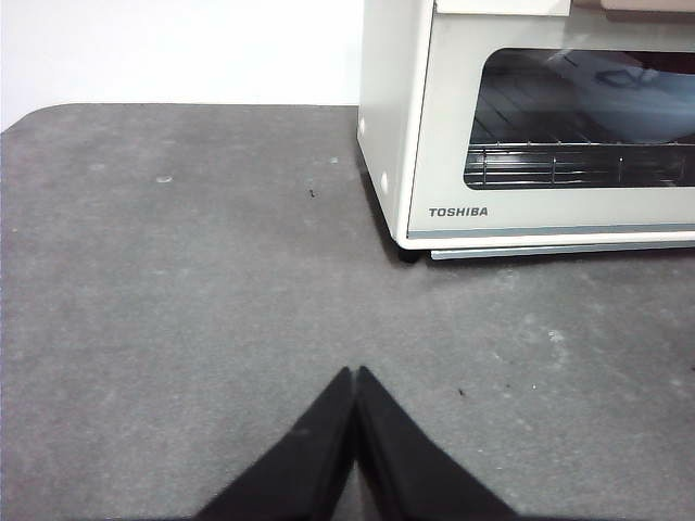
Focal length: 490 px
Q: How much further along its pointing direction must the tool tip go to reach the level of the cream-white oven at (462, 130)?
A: about 208 mm
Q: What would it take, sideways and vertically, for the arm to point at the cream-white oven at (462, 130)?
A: right: 64 mm, up: 40 mm
